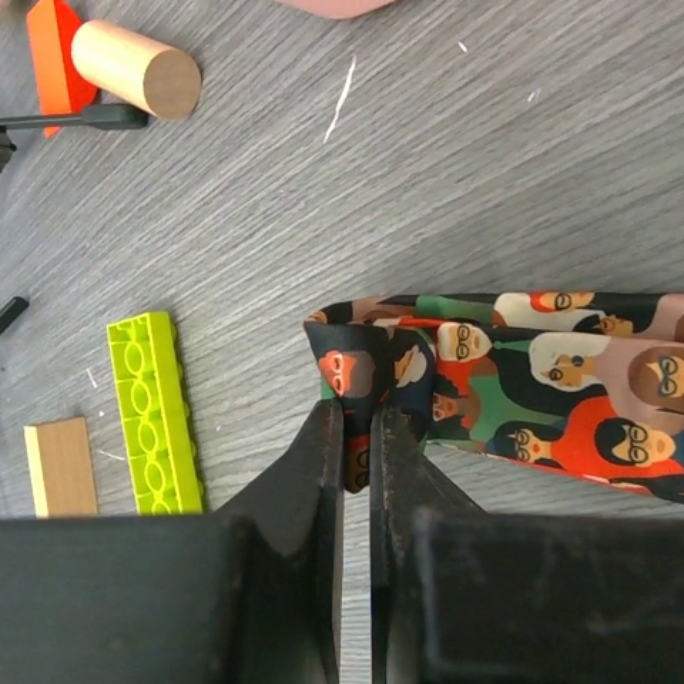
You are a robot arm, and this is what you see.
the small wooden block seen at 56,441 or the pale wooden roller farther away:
small wooden block
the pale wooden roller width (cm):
2.2
